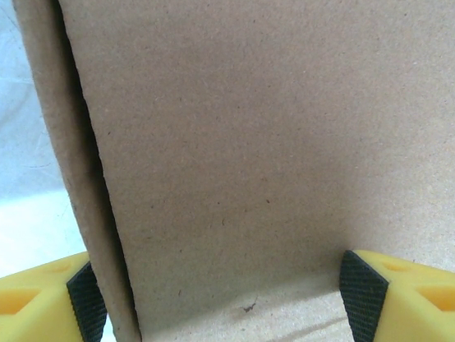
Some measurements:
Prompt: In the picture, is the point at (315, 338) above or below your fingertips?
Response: Below

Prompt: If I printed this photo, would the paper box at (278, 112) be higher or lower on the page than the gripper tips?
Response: Higher

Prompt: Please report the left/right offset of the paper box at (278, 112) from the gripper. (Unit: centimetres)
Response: Right by 1.2 cm

